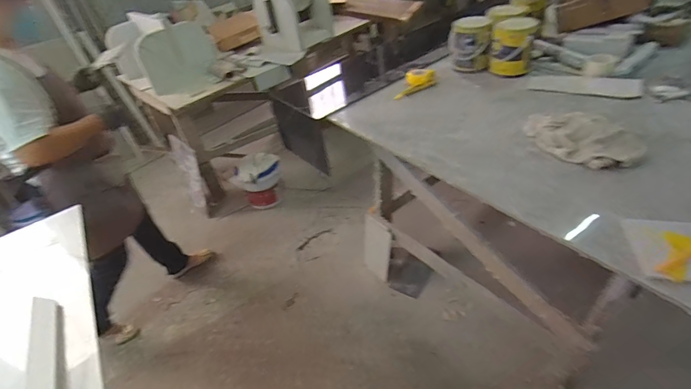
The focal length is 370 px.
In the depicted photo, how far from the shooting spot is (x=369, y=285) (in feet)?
6.063

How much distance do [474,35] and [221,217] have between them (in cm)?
183.5

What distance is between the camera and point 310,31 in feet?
8.103

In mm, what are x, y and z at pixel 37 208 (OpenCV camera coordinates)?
(-1124, 51, 1349)

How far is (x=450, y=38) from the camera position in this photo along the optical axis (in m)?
1.449

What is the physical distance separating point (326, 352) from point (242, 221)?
1.150 metres

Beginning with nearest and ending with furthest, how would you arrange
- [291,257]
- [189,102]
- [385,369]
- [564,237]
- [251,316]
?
1. [564,237]
2. [385,369]
3. [251,316]
4. [189,102]
5. [291,257]

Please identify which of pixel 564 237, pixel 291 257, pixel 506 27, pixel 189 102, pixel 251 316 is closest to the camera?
pixel 564 237

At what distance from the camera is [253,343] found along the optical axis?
1.659 meters

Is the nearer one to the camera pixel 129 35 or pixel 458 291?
pixel 458 291

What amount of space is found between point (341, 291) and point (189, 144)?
1228 millimetres

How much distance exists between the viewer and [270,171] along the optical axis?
231.9cm

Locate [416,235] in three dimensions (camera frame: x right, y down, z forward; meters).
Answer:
(0.353, 0.202, 1.836)

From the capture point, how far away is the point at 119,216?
1.621 m

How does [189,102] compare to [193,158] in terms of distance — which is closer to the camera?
[189,102]

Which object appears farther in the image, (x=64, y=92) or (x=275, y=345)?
(x=275, y=345)

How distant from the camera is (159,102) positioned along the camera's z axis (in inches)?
81.20

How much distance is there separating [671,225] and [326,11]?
2.246 m

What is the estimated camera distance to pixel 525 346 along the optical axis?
143.3cm

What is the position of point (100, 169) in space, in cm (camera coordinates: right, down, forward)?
(-100.8, -10.3, 152.0)

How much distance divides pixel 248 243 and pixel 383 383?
125.3 centimetres

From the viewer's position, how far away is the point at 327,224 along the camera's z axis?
7.318 ft

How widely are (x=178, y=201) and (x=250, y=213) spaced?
1.565 ft
